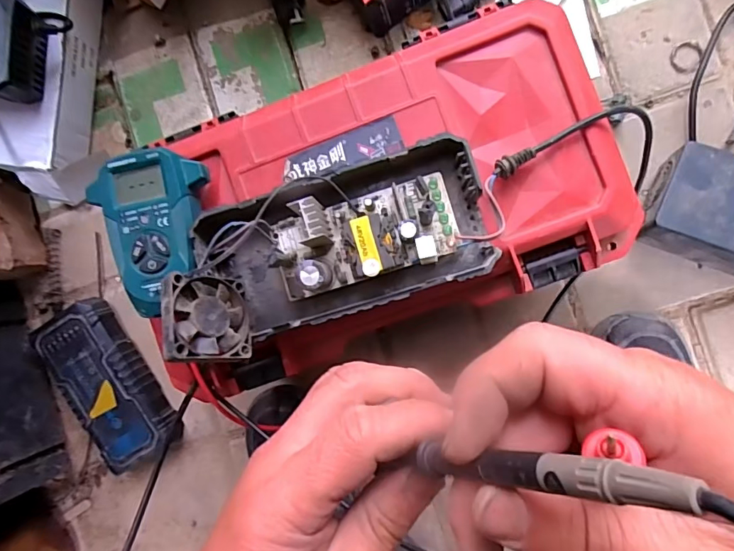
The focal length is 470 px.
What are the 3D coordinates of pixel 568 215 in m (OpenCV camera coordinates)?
(0.132, -0.039, 0.306)

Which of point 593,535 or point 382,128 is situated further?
point 382,128

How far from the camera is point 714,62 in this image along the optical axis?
17.69 inches

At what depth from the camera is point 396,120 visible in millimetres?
315

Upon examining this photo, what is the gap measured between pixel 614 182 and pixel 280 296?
0.23m

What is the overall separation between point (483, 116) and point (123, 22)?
0.43 meters

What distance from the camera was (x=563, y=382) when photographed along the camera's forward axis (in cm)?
12.5

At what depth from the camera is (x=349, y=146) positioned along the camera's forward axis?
320mm

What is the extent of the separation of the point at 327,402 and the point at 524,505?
0.08 metres

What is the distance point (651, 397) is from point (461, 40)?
271 millimetres

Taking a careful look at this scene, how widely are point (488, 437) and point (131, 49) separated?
56.1cm

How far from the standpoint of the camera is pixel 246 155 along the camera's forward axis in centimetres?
32.5

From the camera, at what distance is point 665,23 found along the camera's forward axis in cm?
45.0

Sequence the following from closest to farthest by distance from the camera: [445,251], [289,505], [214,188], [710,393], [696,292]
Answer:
1. [710,393]
2. [289,505]
3. [445,251]
4. [214,188]
5. [696,292]

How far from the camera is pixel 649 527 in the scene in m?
0.12

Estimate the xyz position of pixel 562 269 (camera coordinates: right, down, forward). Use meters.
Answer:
(0.135, -0.004, 0.325)

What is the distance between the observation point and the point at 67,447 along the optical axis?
523 mm

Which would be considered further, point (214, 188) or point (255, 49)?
point (255, 49)

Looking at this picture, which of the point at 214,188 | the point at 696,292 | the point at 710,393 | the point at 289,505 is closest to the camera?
the point at 710,393

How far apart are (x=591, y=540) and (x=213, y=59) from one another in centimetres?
53.4

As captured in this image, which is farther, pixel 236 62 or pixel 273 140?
pixel 236 62

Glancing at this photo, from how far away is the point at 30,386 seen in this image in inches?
19.56

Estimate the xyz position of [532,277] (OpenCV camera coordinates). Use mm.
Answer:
(114, 2, 322)
